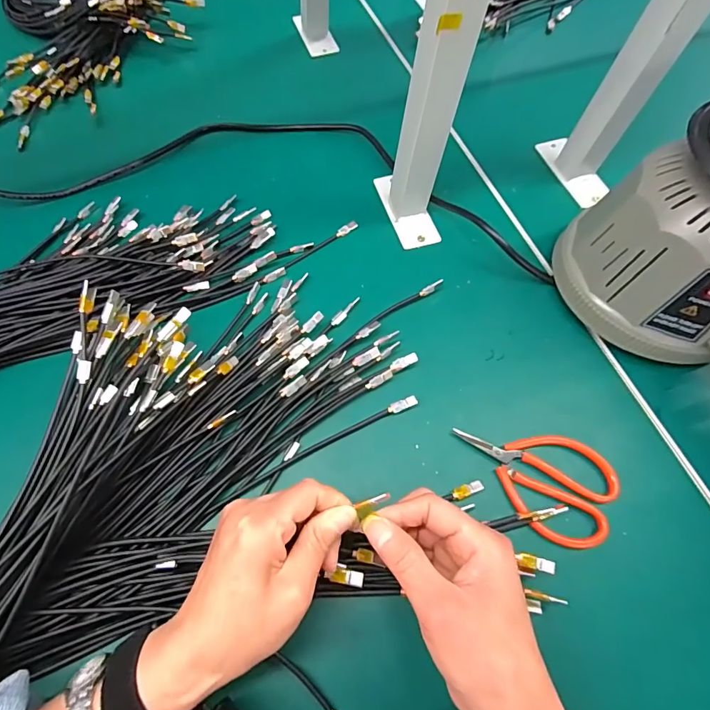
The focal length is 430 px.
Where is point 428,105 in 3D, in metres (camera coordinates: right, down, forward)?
(0.054, -0.191, 0.335)

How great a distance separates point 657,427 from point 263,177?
0.429 metres

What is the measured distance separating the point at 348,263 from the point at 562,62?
423mm

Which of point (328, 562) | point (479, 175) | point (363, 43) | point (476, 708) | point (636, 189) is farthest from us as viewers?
point (363, 43)

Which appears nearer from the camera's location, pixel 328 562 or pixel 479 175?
pixel 328 562

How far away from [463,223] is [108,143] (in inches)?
17.05

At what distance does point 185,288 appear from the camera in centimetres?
39.3

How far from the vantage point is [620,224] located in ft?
1.161

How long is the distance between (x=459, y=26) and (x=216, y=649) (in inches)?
15.40

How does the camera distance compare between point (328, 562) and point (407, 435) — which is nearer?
point (328, 562)

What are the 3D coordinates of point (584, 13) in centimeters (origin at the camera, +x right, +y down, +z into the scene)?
(31.0, -47.1, 62.9)

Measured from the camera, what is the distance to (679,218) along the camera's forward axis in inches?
12.54

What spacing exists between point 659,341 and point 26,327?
1.751ft

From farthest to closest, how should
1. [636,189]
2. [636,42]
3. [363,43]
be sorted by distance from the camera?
[363,43] → [636,42] → [636,189]

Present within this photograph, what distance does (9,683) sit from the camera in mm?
223

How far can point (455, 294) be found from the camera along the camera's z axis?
16.20 inches

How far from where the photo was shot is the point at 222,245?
41.7cm

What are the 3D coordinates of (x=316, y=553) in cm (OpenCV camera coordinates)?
(-2.3, 10.9, 23.9)

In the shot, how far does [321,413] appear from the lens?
35.6 centimetres

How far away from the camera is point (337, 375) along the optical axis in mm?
364

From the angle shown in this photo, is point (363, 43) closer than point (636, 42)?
No

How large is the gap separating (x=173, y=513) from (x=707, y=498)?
39.0 centimetres

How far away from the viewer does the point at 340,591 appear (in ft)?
0.932
